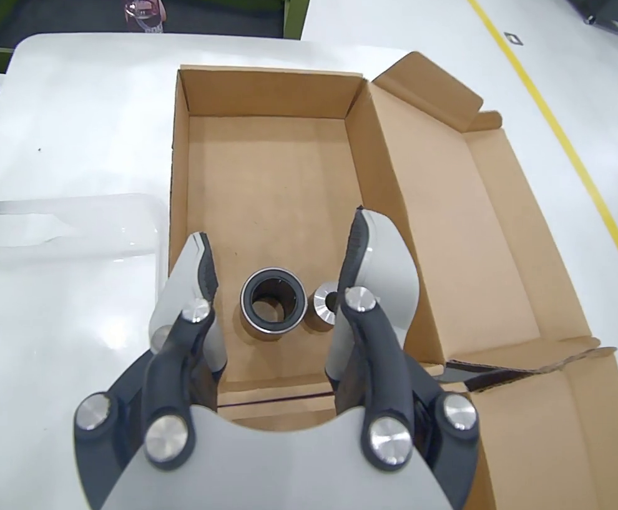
The z-distance from the camera to the small metal bush at x=324, y=309 is twenty-six centimetres.
Of point x=589, y=186 and point x=453, y=429, the one sitting further away is point x=589, y=186.
The distance between the lens and point x=386, y=293 is ten centimetres.
Point x=476, y=122 is at a depth of forty-four centimetres.
Out of point x=284, y=298 and point x=284, y=161, the one further from the camera is point x=284, y=161.
The camera is separated from point x=31, y=196 by twenty-nine centimetres.
